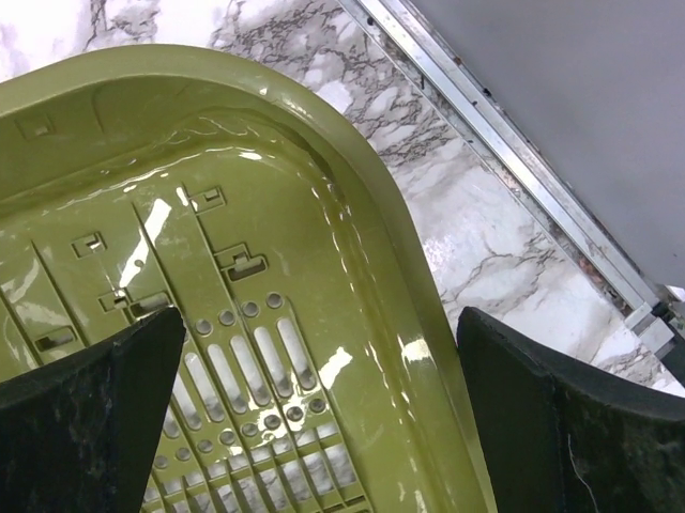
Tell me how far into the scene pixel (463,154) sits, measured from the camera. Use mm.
It's 300 mm away.
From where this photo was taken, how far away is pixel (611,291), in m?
About 0.346 m.
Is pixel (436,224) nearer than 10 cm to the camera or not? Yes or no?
No.
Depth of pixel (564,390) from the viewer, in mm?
Its depth is about 81 mm.
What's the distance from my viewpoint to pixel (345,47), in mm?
282 mm, roughly.
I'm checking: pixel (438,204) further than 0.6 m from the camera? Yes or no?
No.
